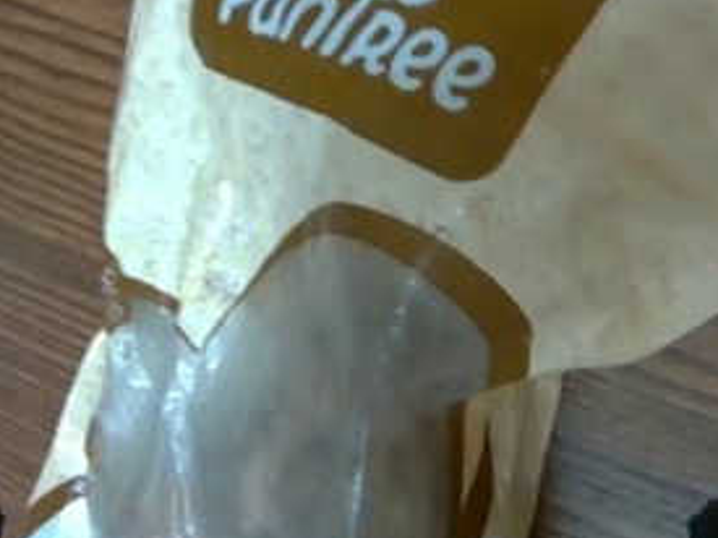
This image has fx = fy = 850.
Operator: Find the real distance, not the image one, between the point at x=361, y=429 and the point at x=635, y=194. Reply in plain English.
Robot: Straight-line distance, the point at x=361, y=429 to the point at x=635, y=194: 2.3 inches.
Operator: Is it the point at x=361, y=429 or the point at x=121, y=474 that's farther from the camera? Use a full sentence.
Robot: Given the point at x=361, y=429 and the point at x=121, y=474, the farther one from the lens is the point at x=121, y=474.
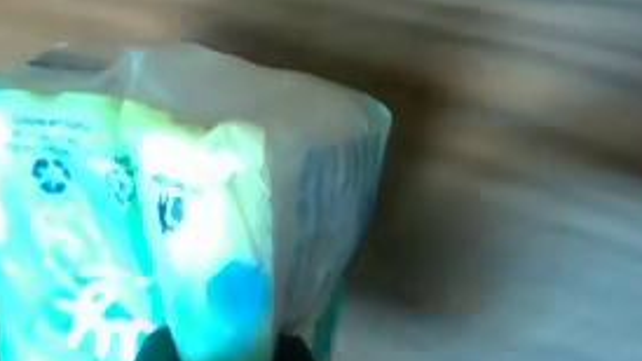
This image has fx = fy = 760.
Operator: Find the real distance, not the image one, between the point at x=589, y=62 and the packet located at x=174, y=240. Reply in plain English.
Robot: Straight-line distance, the point at x=589, y=62 to the packet located at x=174, y=240: 2.1 inches.
